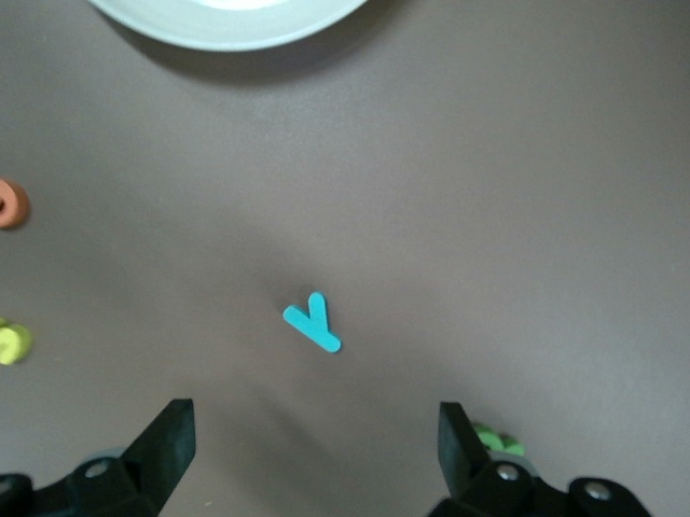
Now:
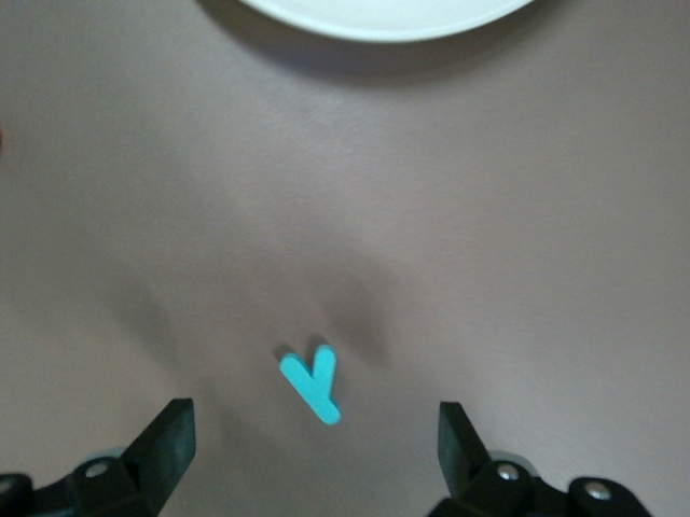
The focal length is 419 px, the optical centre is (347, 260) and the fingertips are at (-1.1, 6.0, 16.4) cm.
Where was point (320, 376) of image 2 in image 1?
[317, 316]
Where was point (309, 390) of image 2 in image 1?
[310, 329]
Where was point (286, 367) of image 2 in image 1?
[288, 317]
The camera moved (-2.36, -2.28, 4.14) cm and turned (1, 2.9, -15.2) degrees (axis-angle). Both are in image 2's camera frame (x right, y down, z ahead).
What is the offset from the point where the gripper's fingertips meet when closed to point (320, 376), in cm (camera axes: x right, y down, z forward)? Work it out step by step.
Match in image 1: (317, 316)
Lens distortion: small
Without the rotation = (317, 316) rotated by (-1, -2.9, 15.2) degrees = (281, 311)
Shift in y = 311 - 376 = -65 px
Pixels from centre = 311 - 260 = 51 px
Depth = (focal length * move down - pixels from centre * move ahead) / shift = (419 * (-2.28) - 51 * 4.14) / (-65) = (-955.32 - 211.14) / (-65) = -1166.46 / (-65) = 17.9 cm
Right of the camera = (x - centre x) * depth / focal length = (320 - 347) * 17.9 / 419 = -1.2 cm
Down from the camera = (y - centre y) * depth / focal length = (376 - 260) * 17.9 / 419 = 5.0 cm
Offset = (right, down, depth) - fingertips = (-1.2, 5.0, 17.9) - (-1.1, 6.0, 16.4) = (-0.1, -1.0, 1.5) cm
Would the fingertips close on that exact spot? no
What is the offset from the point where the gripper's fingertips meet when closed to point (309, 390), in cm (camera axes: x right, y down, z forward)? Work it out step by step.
Match in image 1: (310, 329)
Lens distortion: small
Without the rotation = (310, 329) rotated by (-1, -2.9, 15.2) degrees = (271, 322)
Shift in y = 322 - 390 = -68 px
Pixels from centre = 322 - 260 = 62 px
Depth = (focal length * move down - pixels from centre * move ahead) / shift = (419 * (-2.28) - 62 * 4.14) / (-68) = (-955.32 - 256.68) / (-68) = -1212 / (-68) = 17.8 cm
Right of the camera = (x - centre x) * depth / focal length = (309 - 347) * 17.8 / 419 = -1.6 cm
Down from the camera = (y - centre y) * depth / focal length = (390 - 260) * 17.8 / 419 = 5.5 cm
Offset = (right, down, depth) - fingertips = (-1.6, 5.5, 17.8) - (-1.1, 6.0, 16.4) = (-0.5, -0.5, 1.4) cm
Would the fingertips close on that exact spot? maybe
